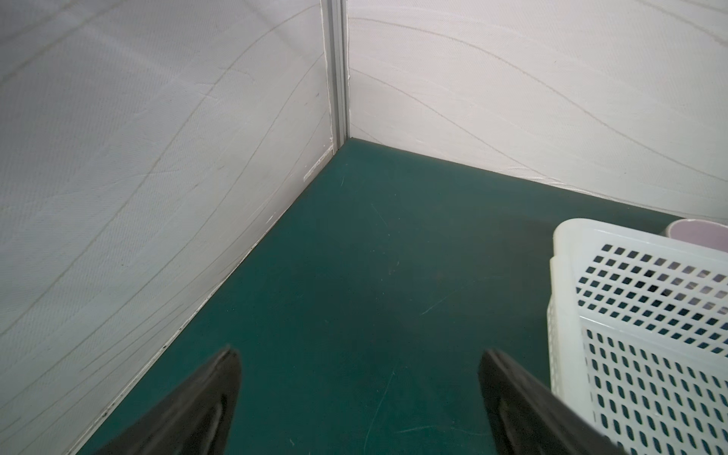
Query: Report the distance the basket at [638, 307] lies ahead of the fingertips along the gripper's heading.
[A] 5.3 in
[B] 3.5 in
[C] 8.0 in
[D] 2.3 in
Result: [A]
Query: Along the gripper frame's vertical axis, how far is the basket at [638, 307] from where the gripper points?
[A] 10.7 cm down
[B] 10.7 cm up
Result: [A]
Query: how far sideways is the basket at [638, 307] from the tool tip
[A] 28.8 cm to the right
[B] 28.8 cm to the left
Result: [A]
